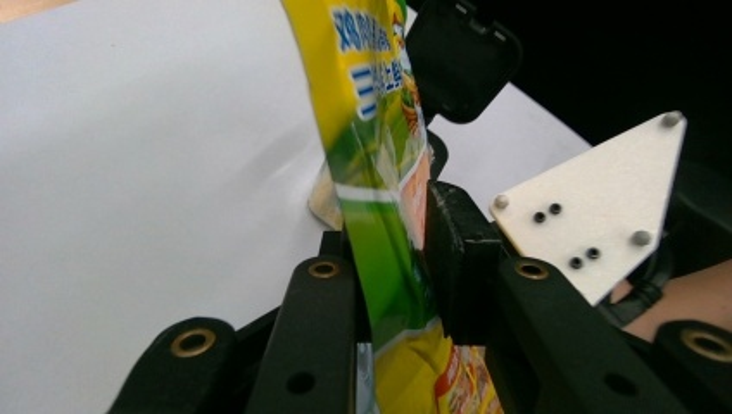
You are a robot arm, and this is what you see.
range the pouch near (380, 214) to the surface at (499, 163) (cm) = 37.4
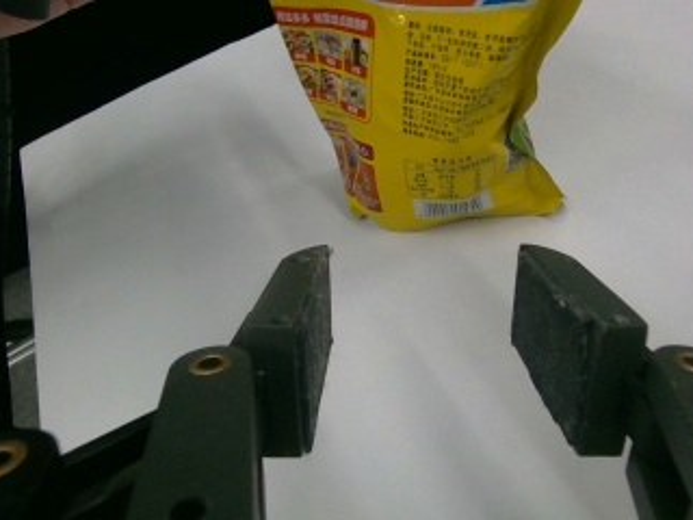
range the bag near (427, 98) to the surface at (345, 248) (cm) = 8.7
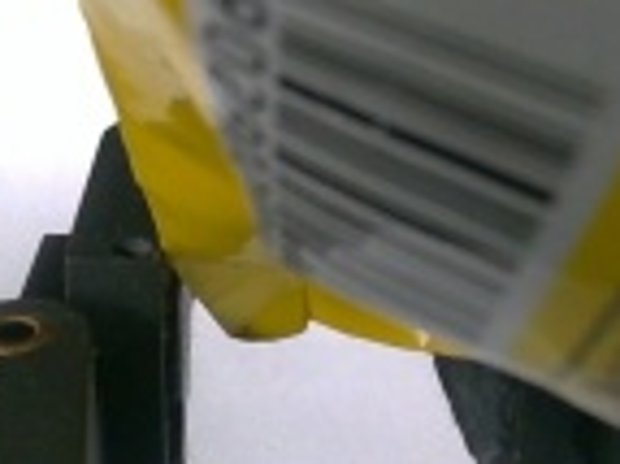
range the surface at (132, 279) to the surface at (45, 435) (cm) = 2.1
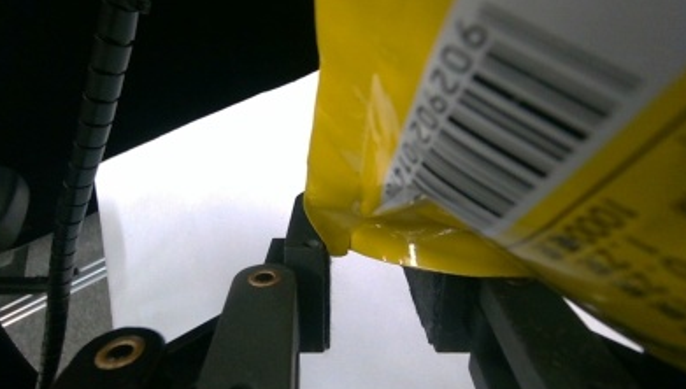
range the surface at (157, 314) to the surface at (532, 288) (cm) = 23.5
